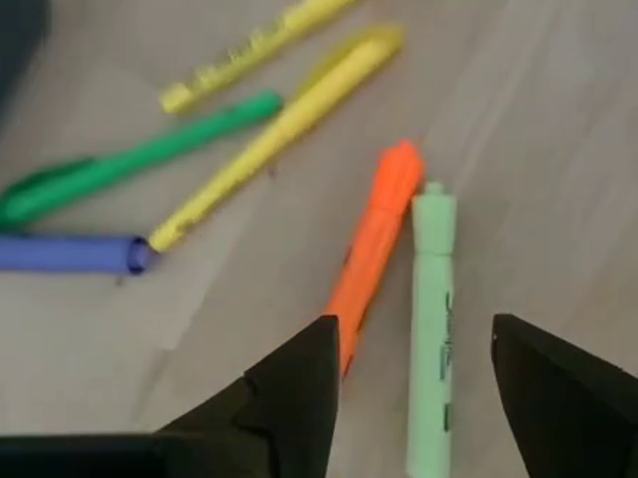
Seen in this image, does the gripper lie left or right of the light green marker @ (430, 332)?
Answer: left
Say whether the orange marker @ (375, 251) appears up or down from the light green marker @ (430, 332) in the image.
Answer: up
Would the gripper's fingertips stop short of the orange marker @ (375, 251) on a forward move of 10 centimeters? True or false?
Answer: False
